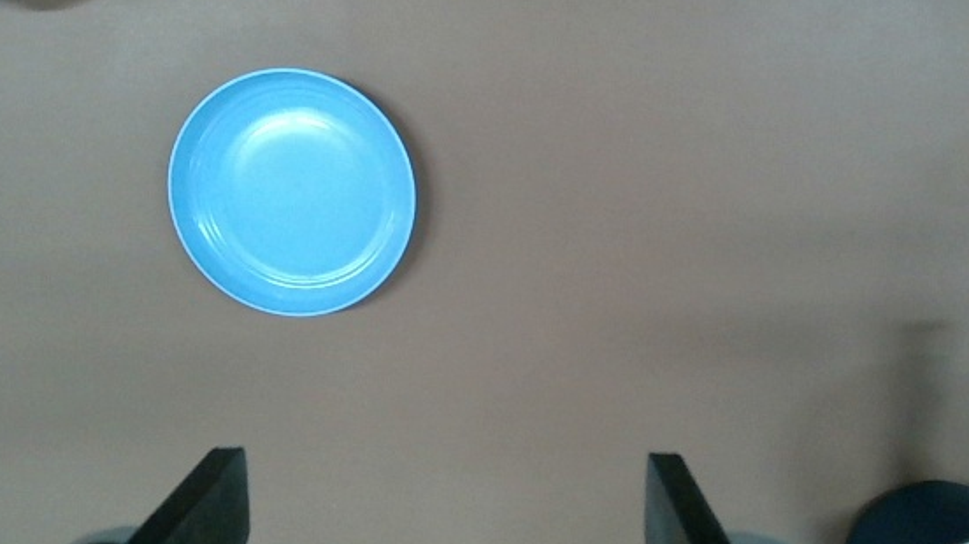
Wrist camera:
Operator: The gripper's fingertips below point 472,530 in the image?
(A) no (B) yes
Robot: A
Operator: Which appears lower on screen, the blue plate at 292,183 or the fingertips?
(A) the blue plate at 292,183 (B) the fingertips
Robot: B
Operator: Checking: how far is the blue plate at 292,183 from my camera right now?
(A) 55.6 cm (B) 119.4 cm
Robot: A
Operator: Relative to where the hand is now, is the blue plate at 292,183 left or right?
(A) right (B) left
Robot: B
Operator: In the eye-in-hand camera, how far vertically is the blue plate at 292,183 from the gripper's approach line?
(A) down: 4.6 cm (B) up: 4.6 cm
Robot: B
